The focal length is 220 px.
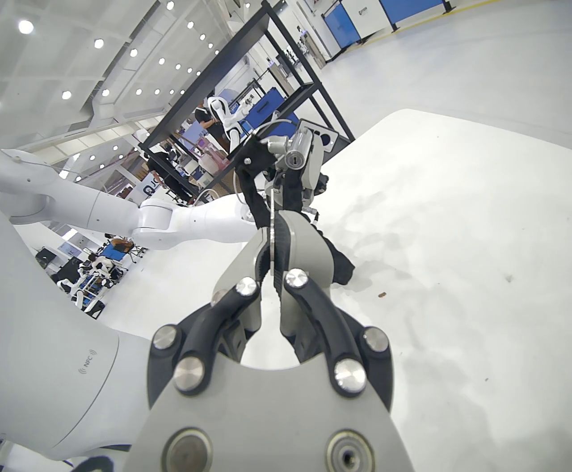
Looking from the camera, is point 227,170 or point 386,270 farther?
point 227,170

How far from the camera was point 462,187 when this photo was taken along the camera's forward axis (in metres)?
0.296

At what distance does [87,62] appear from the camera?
319.7cm

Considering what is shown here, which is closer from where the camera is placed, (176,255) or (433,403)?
(433,403)

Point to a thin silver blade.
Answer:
[272,210]

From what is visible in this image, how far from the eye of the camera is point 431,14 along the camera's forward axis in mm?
2761

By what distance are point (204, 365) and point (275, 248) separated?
2.79 inches

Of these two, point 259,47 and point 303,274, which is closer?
point 303,274

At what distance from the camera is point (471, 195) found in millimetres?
281

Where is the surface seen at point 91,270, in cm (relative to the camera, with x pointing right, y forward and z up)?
(-451.2, 495.1, -106.5)

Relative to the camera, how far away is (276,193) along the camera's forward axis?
29.3cm

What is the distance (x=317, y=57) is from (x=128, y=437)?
6.547 meters

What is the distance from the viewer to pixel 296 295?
8.2 centimetres

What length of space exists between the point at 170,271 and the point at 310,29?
20.025 feet

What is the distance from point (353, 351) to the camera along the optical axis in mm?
62

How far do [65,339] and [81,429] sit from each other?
0.136 metres

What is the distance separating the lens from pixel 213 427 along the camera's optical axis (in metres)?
0.046

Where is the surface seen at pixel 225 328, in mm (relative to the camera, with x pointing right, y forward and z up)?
(-18, 71, -35)
